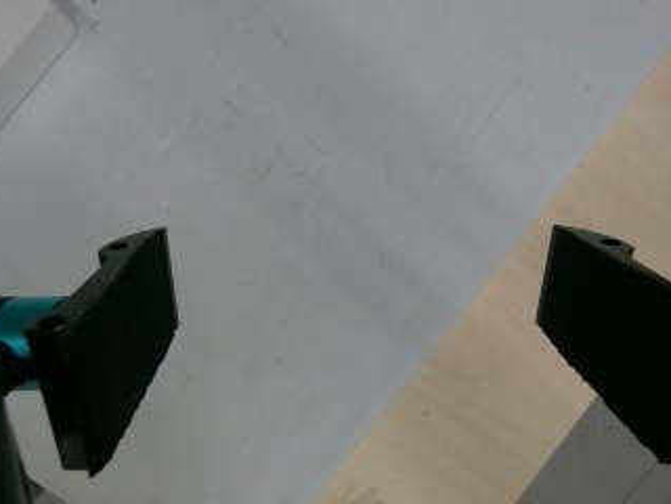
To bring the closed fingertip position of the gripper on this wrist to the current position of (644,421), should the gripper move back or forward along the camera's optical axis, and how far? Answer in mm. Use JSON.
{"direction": "back", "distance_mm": 32}

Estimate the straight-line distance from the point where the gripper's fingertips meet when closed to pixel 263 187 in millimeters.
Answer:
165

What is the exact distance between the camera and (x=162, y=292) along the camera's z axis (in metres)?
0.095

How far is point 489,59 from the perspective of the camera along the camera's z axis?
0.282 m

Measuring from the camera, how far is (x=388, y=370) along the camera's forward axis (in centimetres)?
27.7

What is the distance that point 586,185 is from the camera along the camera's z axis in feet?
1.007

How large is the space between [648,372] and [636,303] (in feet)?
0.038

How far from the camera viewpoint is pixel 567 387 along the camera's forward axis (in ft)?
1.014

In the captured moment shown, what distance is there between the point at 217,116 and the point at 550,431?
0.293 m

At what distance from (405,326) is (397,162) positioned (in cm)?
9.8

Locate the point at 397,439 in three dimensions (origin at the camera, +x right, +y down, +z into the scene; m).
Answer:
(0.040, 0.122, 0.296)

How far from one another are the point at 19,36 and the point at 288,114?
14.1 cm

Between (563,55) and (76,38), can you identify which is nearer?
(76,38)

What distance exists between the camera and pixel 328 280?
0.889 ft

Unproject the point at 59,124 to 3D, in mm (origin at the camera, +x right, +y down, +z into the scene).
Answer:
(-156, -72, 248)

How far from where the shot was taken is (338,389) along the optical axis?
0.273 meters

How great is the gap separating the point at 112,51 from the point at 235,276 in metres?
0.146

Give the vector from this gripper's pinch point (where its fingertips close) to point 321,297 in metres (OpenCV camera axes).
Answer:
(-0.011, 0.018, 0.158)

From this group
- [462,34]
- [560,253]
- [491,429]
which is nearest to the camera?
[560,253]

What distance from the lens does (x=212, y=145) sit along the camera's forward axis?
260 mm

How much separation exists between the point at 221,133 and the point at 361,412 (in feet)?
0.608

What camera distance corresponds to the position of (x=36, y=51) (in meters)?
0.229

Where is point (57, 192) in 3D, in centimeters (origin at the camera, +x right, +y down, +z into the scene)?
(-15.8, -3.4, 24.9)

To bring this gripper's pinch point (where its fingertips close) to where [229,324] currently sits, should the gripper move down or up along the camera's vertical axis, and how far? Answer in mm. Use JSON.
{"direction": "down", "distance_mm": 34}

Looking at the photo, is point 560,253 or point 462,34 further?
point 462,34

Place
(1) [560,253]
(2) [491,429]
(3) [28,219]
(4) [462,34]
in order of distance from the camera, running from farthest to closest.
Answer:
(2) [491,429], (4) [462,34], (3) [28,219], (1) [560,253]

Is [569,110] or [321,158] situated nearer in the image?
[321,158]
